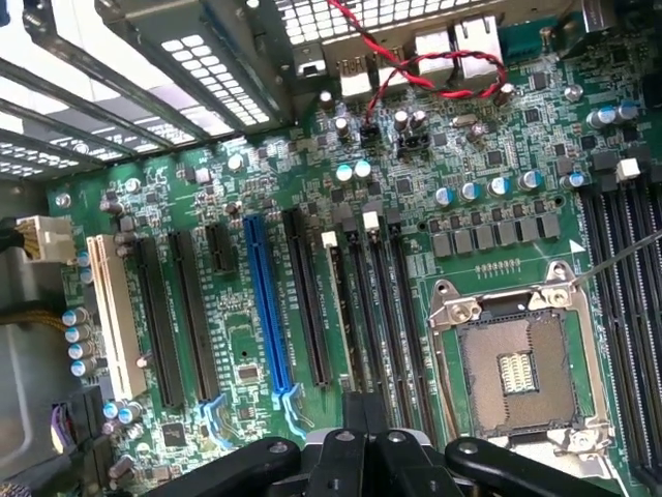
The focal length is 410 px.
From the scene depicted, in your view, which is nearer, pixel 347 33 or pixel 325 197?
pixel 347 33

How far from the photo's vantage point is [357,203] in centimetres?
20.8

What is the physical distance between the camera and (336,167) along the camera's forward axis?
209 mm

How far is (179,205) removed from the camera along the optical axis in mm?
218

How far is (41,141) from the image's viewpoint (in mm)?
174

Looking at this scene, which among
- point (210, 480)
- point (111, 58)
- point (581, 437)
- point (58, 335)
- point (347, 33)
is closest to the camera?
point (210, 480)

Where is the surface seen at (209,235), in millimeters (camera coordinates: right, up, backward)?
(-61, 9, -206)

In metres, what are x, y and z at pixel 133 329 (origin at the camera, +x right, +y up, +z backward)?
(-0.106, -0.041, -0.218)

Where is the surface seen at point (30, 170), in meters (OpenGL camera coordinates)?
(-0.151, 0.042, -0.203)

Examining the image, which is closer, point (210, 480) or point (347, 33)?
point (210, 480)

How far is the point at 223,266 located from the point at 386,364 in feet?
0.315

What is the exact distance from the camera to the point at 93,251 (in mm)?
207

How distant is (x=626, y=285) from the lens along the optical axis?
18.8cm

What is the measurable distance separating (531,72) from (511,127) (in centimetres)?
2.8

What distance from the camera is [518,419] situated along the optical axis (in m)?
0.199

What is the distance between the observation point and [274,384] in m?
0.204

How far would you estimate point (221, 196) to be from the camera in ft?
0.706

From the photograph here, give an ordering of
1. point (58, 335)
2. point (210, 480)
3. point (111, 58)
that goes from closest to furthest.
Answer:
point (210, 480), point (111, 58), point (58, 335)

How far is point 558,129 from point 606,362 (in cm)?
11.6

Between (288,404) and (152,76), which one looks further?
(288,404)

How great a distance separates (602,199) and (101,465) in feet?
0.943

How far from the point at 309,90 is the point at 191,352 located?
0.146m

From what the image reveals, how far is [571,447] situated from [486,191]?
13.0 centimetres
